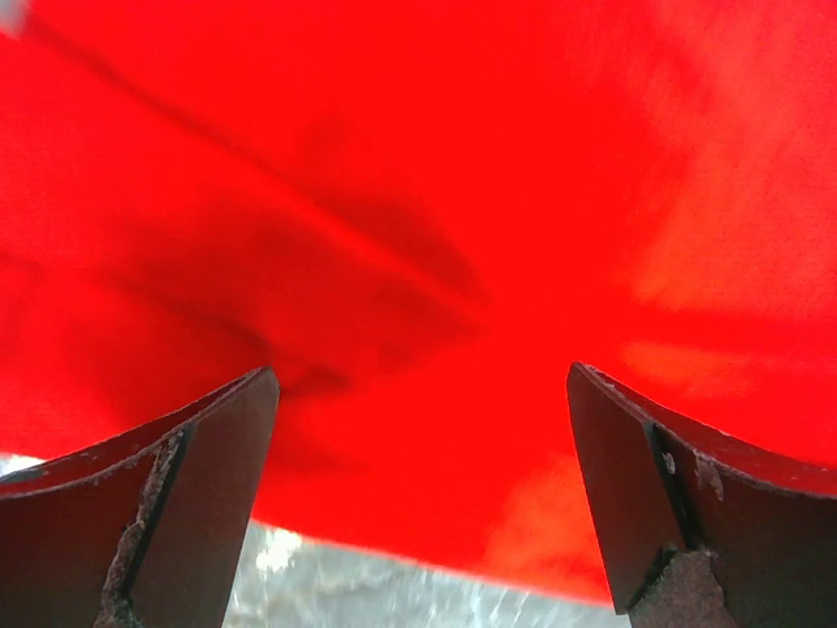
- the red cloth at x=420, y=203 forward separation from fingertips along the approach axis (cm): 4.7
